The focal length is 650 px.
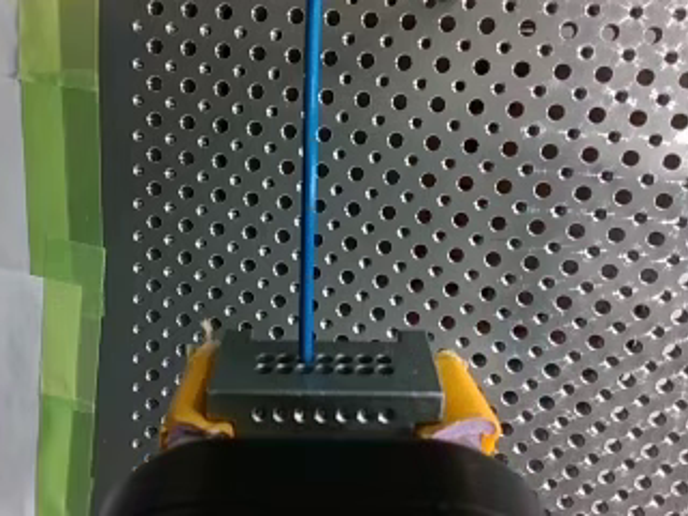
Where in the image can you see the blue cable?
[310,162]

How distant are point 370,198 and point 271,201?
2.26 inches

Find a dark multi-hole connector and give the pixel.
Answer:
(321, 366)

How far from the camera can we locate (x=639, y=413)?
14.58 inches

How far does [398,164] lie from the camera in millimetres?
361

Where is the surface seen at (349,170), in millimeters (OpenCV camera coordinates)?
(3, -49, 366)

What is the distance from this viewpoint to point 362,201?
1.206 feet

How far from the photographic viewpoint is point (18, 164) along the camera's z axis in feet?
1.295

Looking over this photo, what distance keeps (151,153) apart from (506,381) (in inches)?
9.72

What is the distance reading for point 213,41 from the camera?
1.184ft

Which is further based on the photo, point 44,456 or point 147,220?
point 44,456

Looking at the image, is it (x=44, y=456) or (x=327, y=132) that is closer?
(x=327, y=132)

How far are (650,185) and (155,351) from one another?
11.86 inches

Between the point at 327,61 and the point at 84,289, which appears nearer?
the point at 327,61

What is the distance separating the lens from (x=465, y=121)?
35.1cm

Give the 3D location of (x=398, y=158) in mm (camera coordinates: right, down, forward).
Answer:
(30, -55, 360)

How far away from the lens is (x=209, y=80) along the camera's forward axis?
36.6 cm

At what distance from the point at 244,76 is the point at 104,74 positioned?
0.084 m

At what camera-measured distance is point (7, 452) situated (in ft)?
1.459
